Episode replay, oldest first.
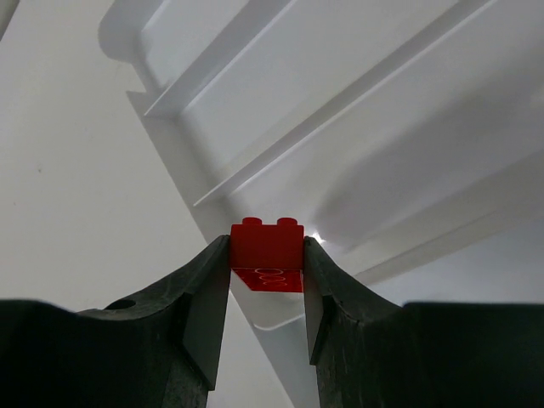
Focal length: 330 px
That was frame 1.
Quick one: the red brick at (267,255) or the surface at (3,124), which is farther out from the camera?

The surface at (3,124)

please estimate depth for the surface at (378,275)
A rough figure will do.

9 inches

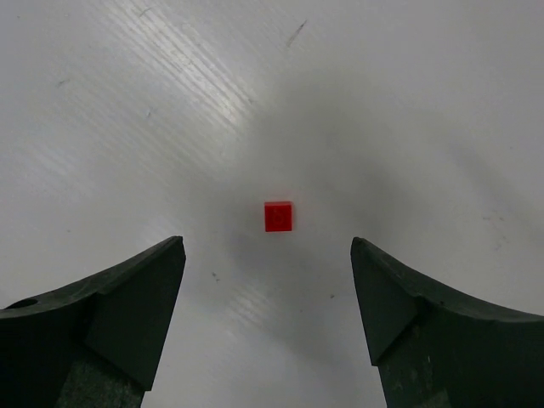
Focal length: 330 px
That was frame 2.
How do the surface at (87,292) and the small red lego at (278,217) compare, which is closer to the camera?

The surface at (87,292)

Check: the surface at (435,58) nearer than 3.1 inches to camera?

No

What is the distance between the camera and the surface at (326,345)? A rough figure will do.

9 inches

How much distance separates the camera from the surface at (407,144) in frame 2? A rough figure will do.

8 inches

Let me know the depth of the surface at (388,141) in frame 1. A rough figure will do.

8 inches

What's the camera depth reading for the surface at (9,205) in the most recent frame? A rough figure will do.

8 inches

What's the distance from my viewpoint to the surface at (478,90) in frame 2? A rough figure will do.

8 inches

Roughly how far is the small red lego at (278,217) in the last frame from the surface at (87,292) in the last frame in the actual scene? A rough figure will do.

5 inches

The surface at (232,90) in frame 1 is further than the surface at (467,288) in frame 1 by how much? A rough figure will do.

2 inches

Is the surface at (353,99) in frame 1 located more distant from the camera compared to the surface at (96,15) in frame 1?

No

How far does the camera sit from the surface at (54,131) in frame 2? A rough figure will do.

7 inches

